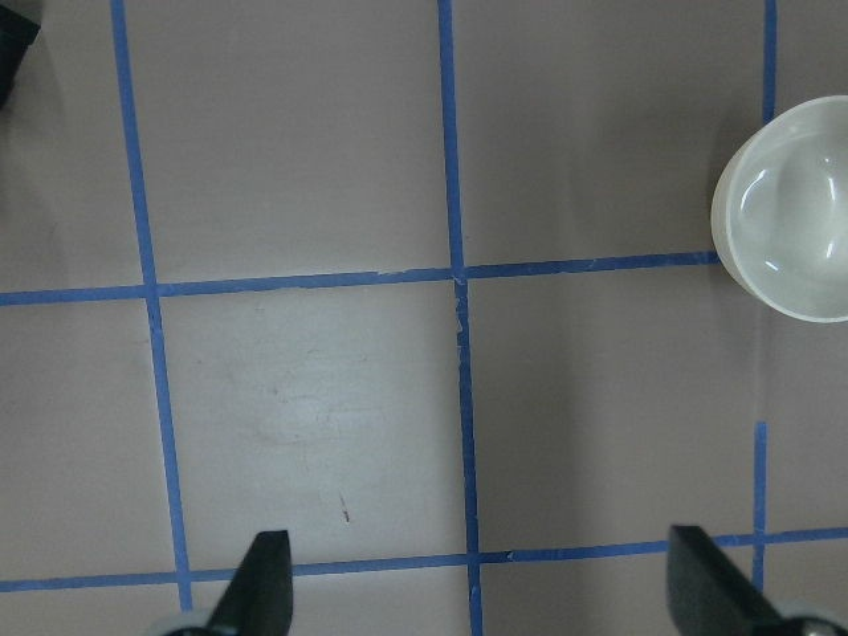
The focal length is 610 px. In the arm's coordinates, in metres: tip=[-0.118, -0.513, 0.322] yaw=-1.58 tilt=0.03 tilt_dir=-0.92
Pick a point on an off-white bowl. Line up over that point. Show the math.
Off-white bowl: at (782, 192)
Spot straight below the gripper: (435, 355)
Gap right in the image ≈ 0.269 m
Gap up in the image ≈ 0.121 m
Image right, in the arm's axes = (cos(yaw), sin(yaw)) = (cos(-1.58), sin(-1.58)) = (-0.009, -1.000)
Image up, in the arm's axes = (-sin(yaw), cos(yaw)) = (1.000, -0.009)
Move = gap right × image right + gap up × image up = 0.269 × (-0.009, -1.000) + 0.121 × (1.000, -0.009) = (0.119, -0.270) m
Target = tip + move = (-0.118, -0.513) + (0.119, -0.270) = (0.001, -0.783) m
Distance to move = √(0.119² + (-0.270)²) = 0.295 m
Lined up to begin with (within 0.02 m)? 0.295 ≥ 0.02, so no
